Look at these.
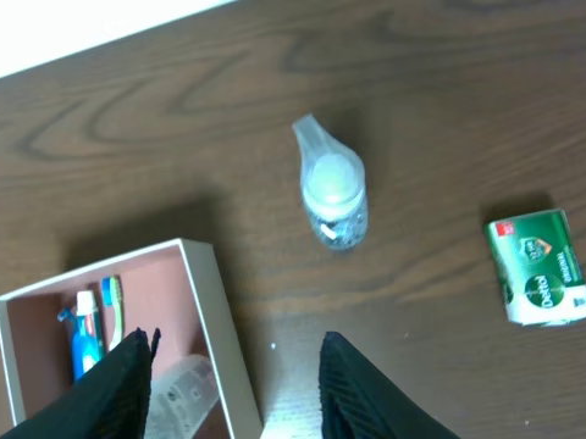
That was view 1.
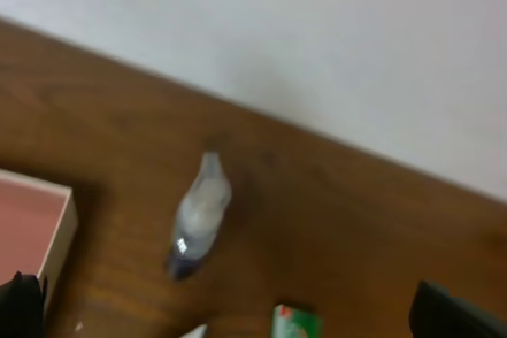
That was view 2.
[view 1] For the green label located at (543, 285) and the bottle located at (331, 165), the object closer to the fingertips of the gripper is the bottle.
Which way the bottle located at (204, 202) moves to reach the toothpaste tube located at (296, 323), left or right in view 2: right.
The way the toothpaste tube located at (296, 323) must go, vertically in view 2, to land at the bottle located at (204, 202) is up.
